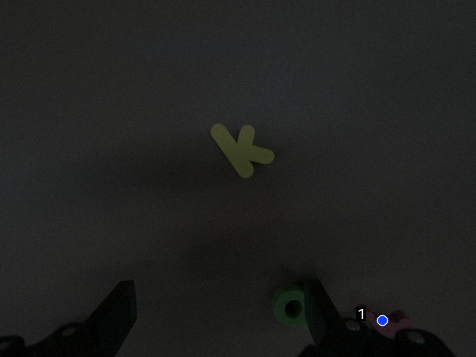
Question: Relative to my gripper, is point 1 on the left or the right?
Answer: right

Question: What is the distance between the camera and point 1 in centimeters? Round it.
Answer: 17 cm

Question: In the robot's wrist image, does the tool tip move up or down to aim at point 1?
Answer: down

